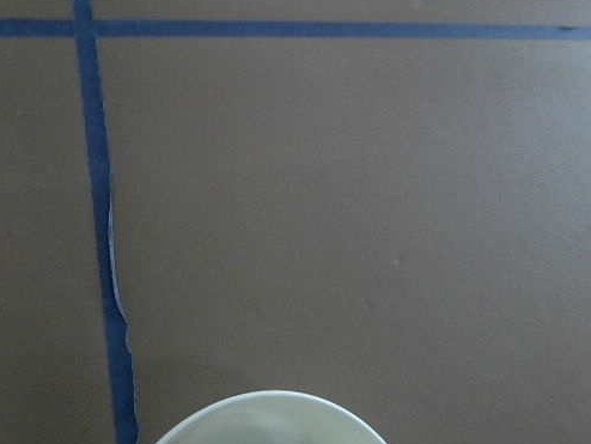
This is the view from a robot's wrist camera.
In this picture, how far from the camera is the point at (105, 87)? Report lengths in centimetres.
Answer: ~27 cm.
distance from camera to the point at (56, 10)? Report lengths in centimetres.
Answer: ~27 cm.
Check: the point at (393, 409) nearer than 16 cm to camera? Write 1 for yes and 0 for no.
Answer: 0
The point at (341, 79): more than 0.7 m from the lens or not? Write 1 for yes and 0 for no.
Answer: 0
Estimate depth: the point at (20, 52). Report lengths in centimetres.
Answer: ~26 cm.
